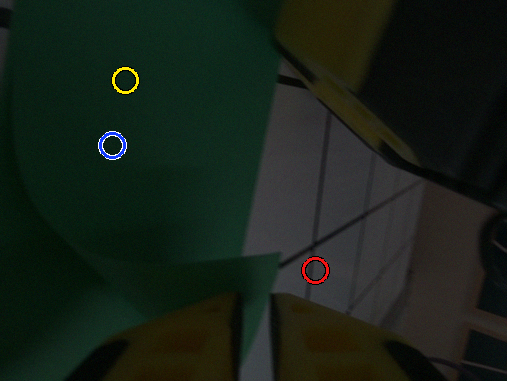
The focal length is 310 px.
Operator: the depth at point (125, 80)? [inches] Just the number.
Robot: 3.5
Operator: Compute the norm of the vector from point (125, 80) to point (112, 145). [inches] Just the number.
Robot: 0.7
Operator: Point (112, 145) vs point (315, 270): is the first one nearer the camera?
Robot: Yes
